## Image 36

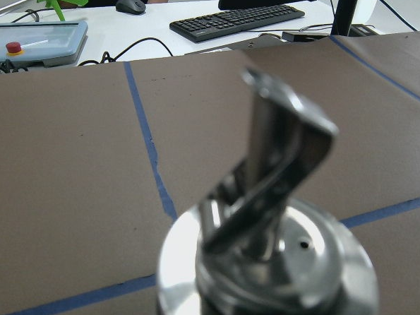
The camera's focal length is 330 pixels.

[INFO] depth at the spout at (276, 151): 145 millimeters
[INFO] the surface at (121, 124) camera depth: 407 millimeters
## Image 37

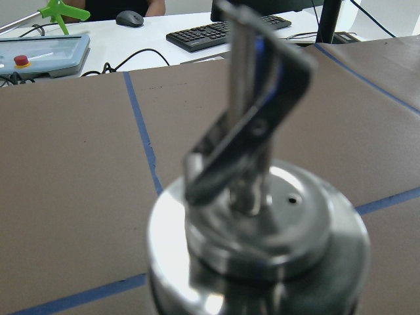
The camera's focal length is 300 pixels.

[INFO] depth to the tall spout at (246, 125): 126 millimeters
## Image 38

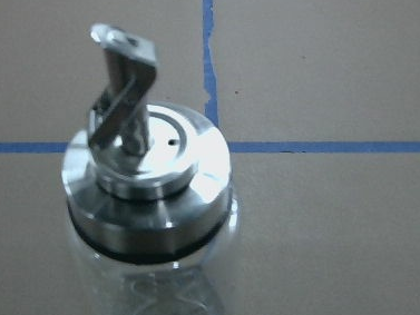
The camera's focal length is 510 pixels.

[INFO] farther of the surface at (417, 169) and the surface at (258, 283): the surface at (417, 169)
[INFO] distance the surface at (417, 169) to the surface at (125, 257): 277 millimeters
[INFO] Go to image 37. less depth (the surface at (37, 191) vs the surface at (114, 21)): the surface at (37, 191)
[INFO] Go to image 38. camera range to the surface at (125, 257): 152 millimeters
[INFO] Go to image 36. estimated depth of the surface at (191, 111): 437 millimeters
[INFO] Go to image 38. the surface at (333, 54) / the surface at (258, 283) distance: 227 millimeters
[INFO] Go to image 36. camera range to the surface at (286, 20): 1034 millimeters
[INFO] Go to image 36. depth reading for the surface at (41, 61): 734 millimeters
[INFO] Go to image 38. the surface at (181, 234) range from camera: 149 millimeters
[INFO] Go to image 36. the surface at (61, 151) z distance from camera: 364 millimeters
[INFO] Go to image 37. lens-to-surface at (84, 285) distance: 242 millimeters
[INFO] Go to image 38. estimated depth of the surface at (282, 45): 454 millimeters
